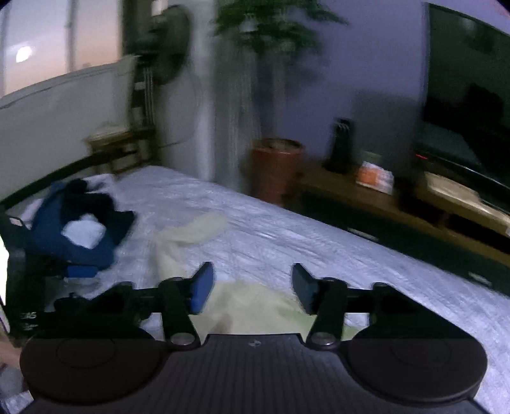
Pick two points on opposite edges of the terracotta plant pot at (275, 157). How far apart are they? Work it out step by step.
Real span ≈ 20.2 cm
Opposite edges: (252, 166), (297, 175)
Span in the image = √((297 − 252)² + (175 − 166)²) = 46 px
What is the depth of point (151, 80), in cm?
87.5
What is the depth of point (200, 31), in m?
0.802
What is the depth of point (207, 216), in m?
0.467
